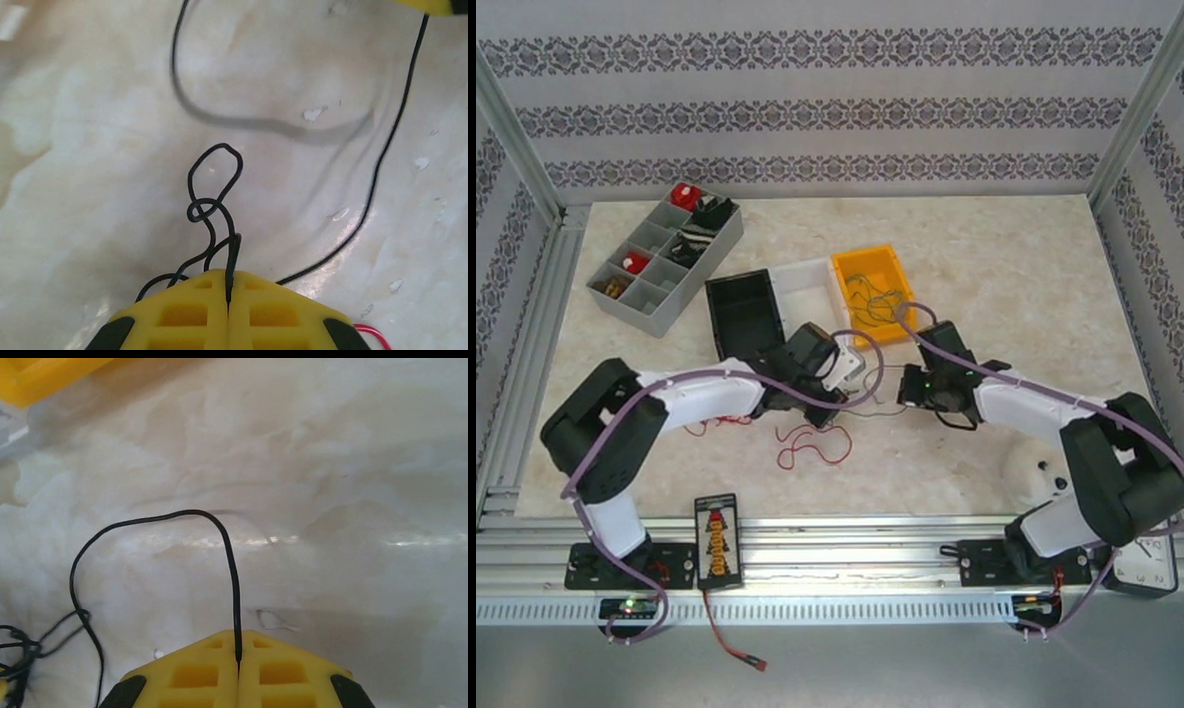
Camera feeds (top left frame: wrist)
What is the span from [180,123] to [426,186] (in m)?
0.111

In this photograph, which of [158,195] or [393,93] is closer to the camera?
[158,195]

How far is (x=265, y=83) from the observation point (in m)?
0.127

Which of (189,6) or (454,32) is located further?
(454,32)

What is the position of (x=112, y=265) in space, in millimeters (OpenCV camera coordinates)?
(-46, 34, 111)

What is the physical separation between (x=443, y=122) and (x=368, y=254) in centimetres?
7.1

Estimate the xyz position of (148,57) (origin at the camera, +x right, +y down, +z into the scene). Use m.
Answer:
(-0.034, -0.047, 0.120)

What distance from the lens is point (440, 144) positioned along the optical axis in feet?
0.453

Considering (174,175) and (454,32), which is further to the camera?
(454,32)

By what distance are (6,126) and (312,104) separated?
0.395 ft

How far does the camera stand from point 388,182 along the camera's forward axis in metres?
0.132

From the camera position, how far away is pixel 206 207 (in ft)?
0.388

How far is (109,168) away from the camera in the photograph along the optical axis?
114 mm

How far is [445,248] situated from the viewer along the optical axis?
0.438 feet

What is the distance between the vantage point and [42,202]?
0.356ft

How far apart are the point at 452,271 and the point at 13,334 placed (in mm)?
177

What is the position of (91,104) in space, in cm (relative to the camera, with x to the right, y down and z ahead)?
(-5.5, -2.7, 11.5)

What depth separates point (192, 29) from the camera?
0.407 feet

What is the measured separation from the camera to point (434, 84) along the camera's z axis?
0.461 ft

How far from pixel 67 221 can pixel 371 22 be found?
0.155 m

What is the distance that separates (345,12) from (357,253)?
0.351ft
